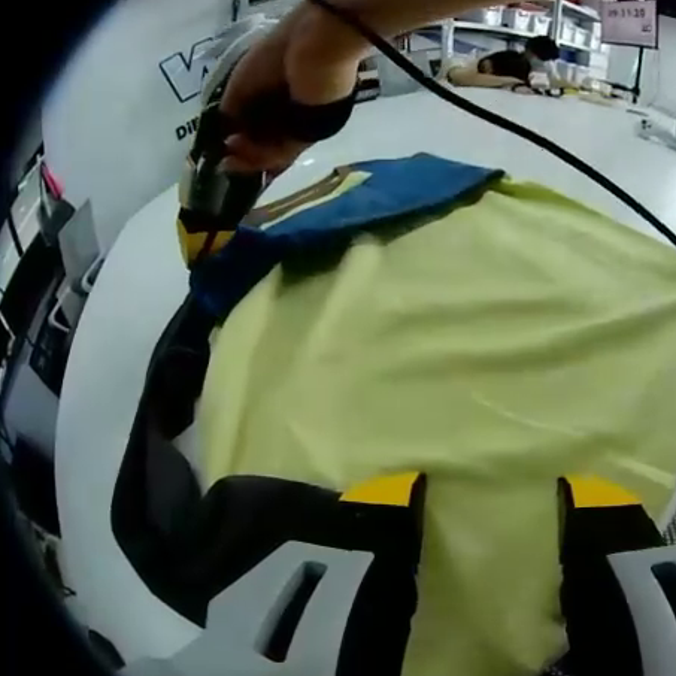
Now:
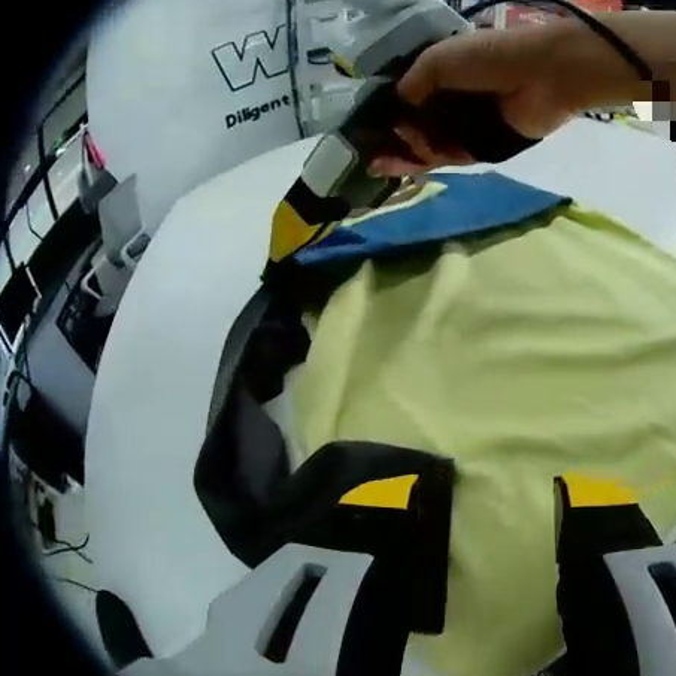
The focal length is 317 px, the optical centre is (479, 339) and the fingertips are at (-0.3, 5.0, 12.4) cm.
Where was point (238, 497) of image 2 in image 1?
[150, 537]
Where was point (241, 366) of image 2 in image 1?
[145, 402]
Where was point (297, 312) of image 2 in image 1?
[208, 328]
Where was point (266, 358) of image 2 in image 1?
[171, 388]
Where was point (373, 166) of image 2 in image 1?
[218, 175]
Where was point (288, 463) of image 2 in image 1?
[197, 498]
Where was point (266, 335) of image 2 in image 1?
[170, 362]
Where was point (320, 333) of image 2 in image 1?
[217, 352]
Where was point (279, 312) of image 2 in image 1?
[185, 333]
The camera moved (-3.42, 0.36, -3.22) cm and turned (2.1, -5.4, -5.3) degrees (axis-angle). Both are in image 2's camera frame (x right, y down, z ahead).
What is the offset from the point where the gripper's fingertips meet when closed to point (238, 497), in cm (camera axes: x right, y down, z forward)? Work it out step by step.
Same point in image 1: (150, 537)
Lens distortion: too large to triangulate
Depth ≈ 9.5 cm
Right of the camera ≈ -10.5 cm
Down from the camera ≈ 6.9 cm
From the fingertips = (right, down, depth) - fingertips = (-10.5, 6.9, 9.5) - (-0.3, 5.0, 12.4) = (-10.2, 1.9, -2.9) cm
Between the fingers? no
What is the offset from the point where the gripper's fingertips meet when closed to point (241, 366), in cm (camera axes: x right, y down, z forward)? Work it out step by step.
Same point in image 1: (145, 402)
Lens distortion: too large to triangulate
Depth ≈ 14.0 cm
Right of the camera ≈ -13.3 cm
Down from the camera ≈ 1.5 cm
From the fingertips = (right, down, depth) - fingertips = (-13.3, 1.5, 14.0) - (-0.3, 5.0, 12.4) = (-13.0, -3.5, 1.6) cm
Between the fingers? no
